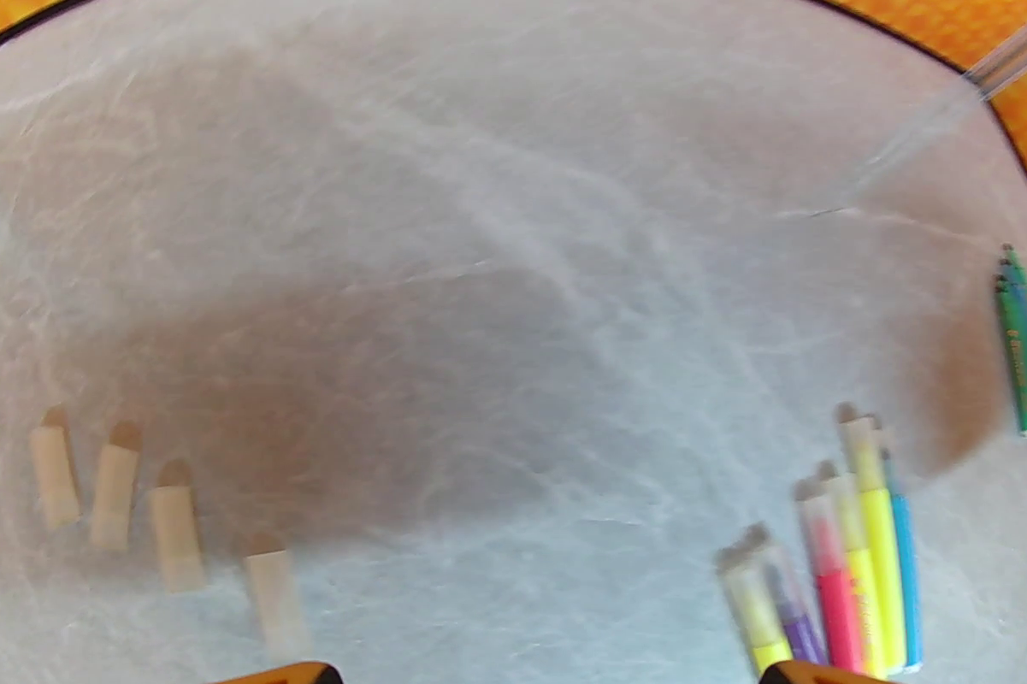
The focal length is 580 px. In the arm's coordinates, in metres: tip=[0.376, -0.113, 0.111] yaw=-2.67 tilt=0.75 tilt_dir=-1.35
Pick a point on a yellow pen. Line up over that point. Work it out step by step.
Yellow pen: pixel (860, 433)
Where the gripper would land: (437, 609)
Gap right in the picture ≈ 0.204 m
Gap up in the picture ≈ 0.070 m
Picture right, in the arm's axes = (cos(yaw), sin(yaw)) = (cos(-2.67), sin(-2.67)) = (-0.891, -0.454)
Picture up, in the arm's axes = (-sin(yaw), cos(yaw)) = (0.454, -0.891)
Move = gap right × picture right + gap up × picture up = 0.204 × (-0.891, -0.454) + 0.070 × (0.454, -0.891) = (-0.150, -0.155) m
New position = tip + move = (0.376, -0.113) + (-0.150, -0.155) = (0.226, -0.268) m
Distance to move = √((-0.150)² + (-0.155)²) = 0.216 m
Lined up to begin with (within 0.02 m)? 0.216 ≥ 0.02, so no
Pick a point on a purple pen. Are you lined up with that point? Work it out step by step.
Purple pen: pixel (781, 579)
Where the gripper would land: (437, 609)
Gap right in the picture ≈ 0.139 m
Gap up in the picture ≈ 0.004 m
Picture right, in the arm's axes = (cos(yaw), sin(yaw)) = (cos(-2.67), sin(-2.67)) = (-0.891, -0.454)
Picture up, in the arm's axes = (-sin(yaw), cos(yaw)) = (0.454, -0.891)
Move = gap right × picture right + gap up × picture up = 0.139 × (-0.891, -0.454) + 0.004 × (0.454, -0.891) = (-0.122, -0.067) m
New position = tip + move = (0.376, -0.113) + (-0.122, -0.067) = (0.254, -0.180) m
Distance to move = √((-0.122)² + (-0.067)²) = 0.139 m
Lined up (within 0.02 m)? 0.139 ≥ 0.02, so no
